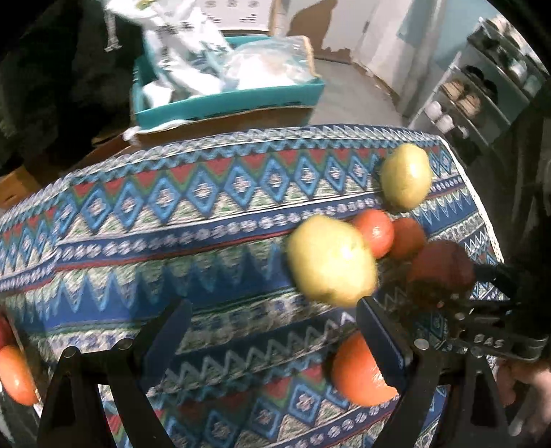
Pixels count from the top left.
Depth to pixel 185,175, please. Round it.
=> 19 centimeters.
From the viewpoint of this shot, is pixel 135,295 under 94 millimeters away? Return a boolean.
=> False
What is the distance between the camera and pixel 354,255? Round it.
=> 14 centimeters.
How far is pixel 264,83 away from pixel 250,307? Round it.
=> 37 centimeters.
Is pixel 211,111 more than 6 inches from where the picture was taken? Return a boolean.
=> True
